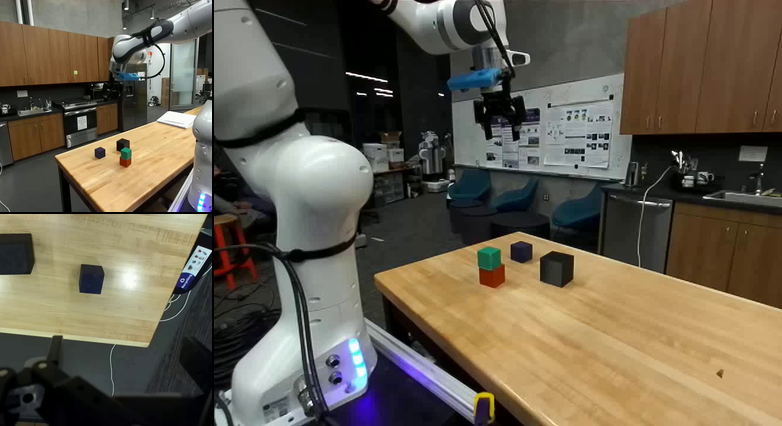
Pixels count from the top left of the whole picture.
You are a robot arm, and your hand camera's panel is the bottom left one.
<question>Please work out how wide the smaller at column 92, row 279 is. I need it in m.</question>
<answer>0.052 m</answer>
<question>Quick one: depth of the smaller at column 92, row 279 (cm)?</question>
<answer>46.6 cm</answer>
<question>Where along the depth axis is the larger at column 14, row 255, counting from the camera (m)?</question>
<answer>0.417 m</answer>
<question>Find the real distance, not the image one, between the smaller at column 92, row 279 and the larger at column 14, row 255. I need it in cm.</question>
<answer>16.4 cm</answer>
